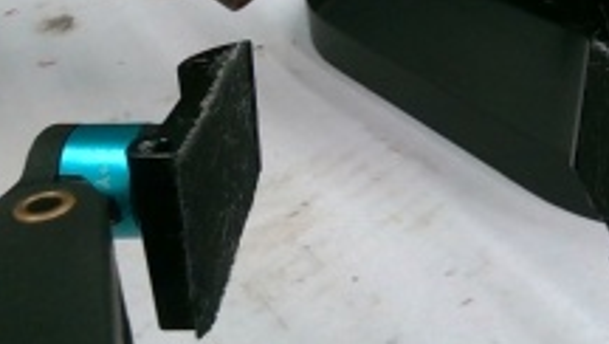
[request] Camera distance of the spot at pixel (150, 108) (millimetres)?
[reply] The depth is 353 millimetres.
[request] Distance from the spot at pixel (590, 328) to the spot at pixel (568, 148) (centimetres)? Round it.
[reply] 10 centimetres
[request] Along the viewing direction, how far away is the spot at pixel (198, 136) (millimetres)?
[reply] Looks like 83 millimetres.
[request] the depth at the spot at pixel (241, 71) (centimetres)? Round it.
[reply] Around 11 centimetres.
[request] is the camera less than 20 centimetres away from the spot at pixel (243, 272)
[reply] Nope
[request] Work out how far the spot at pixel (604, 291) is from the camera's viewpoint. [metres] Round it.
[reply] I'd estimate 0.23 metres.
